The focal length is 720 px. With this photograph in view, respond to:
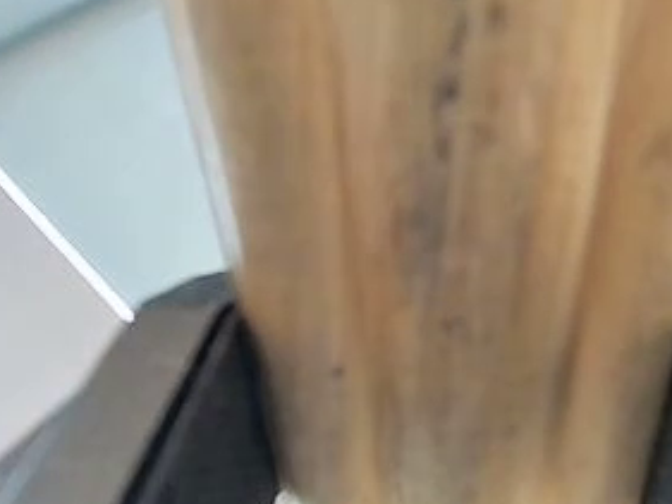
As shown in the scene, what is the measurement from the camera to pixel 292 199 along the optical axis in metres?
0.07

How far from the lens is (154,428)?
0.215 feet

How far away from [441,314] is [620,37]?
0.03 m

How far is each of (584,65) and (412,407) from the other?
0.04 m

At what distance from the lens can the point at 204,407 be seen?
7.0cm

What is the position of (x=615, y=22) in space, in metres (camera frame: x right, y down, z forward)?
(0.023, -0.019, 0.058)

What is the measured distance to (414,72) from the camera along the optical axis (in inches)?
2.41

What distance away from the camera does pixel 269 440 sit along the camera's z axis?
8.5cm

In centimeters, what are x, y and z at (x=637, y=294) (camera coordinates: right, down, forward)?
(3.0, 0.4, 6.9)

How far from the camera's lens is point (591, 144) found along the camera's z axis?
0.06 metres

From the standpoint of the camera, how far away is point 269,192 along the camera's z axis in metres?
0.07

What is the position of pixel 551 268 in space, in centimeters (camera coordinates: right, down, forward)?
(2.1, 0.2, 6.7)

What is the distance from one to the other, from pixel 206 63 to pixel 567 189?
0.111ft

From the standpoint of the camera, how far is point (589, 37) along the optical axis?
5.9cm

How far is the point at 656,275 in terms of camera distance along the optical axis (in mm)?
68
